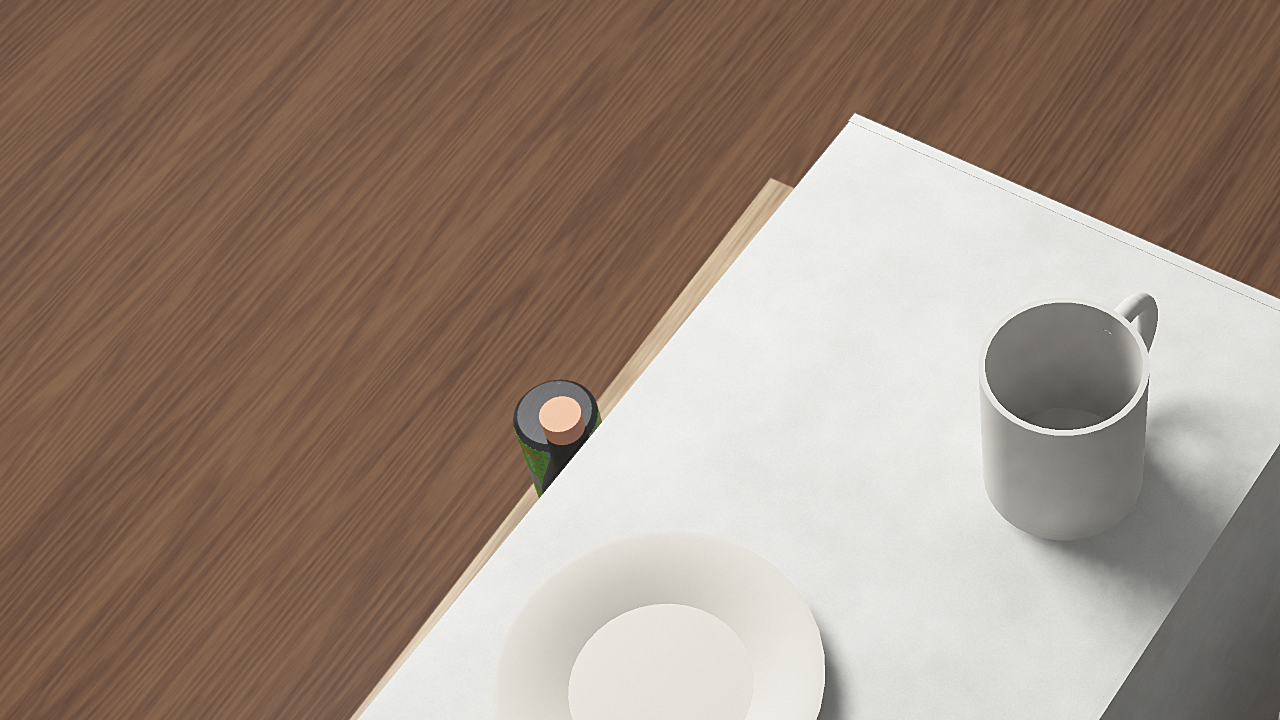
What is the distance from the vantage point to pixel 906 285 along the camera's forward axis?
3.932ft

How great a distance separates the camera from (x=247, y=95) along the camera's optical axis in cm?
309.5

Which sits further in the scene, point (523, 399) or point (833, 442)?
point (523, 399)

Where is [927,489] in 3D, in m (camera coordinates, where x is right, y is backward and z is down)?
(0.143, -1.125, 0.065)

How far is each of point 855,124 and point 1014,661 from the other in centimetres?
34.7

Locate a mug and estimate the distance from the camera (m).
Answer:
(1066,389), 1.122 m

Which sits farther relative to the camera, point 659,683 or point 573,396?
point 573,396

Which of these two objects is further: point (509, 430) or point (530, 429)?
point (509, 430)

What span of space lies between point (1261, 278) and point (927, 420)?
164.4cm

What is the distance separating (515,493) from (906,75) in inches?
30.59

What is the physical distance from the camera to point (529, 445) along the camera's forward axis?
67.48 inches

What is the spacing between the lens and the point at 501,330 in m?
2.798

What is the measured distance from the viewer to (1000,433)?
1.048 m

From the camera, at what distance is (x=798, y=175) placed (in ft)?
9.418

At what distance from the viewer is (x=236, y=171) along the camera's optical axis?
3.017 metres

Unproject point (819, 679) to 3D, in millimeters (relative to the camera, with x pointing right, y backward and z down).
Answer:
(84, -1056, 150)

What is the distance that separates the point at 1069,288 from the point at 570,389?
621 millimetres

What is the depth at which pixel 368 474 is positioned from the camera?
2.703m
